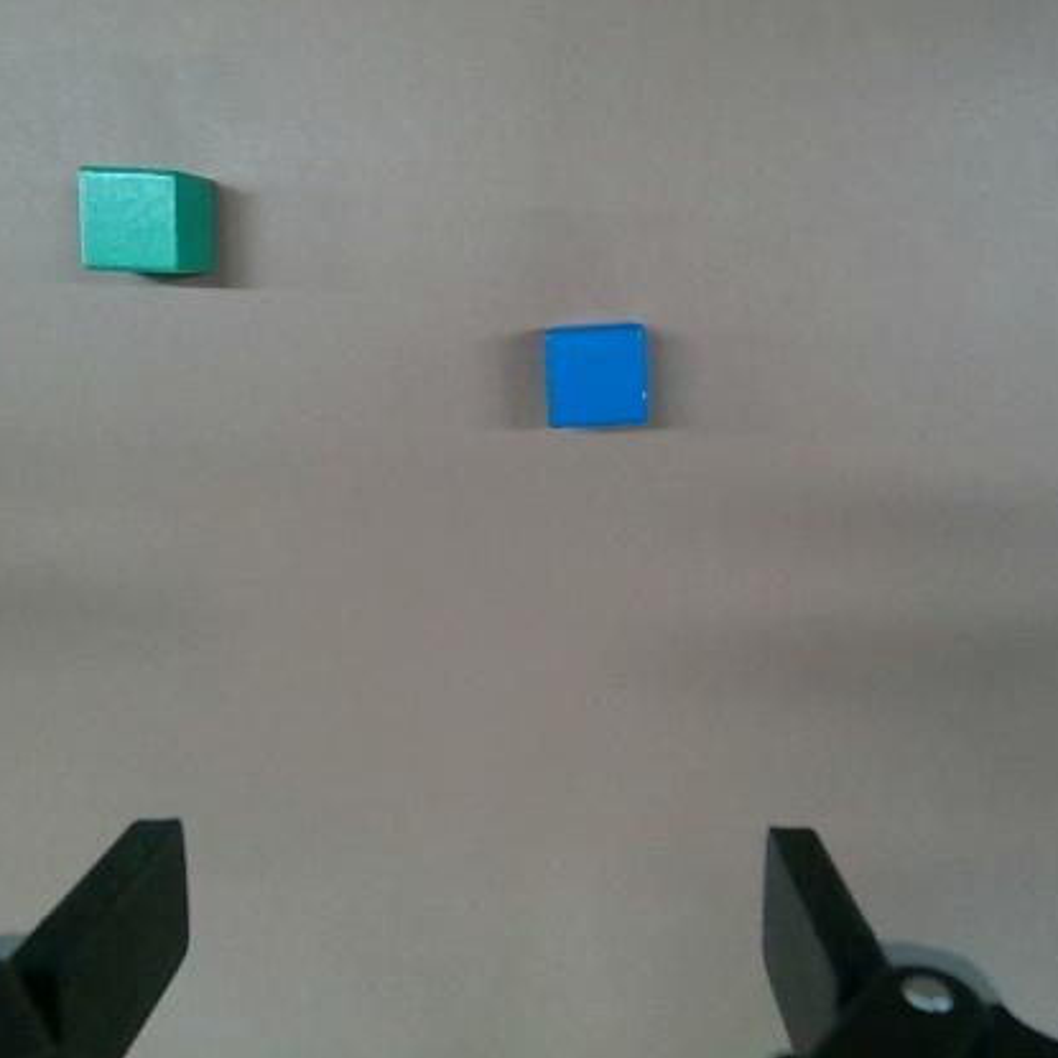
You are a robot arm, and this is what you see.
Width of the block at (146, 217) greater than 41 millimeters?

yes

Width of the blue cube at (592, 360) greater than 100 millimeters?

no

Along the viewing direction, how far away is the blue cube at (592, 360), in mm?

492 millimeters.

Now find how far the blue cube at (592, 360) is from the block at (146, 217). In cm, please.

Around 23.0 centimeters, point to point.

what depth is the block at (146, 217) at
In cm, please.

It's roughly 48.1 centimeters from the lens.

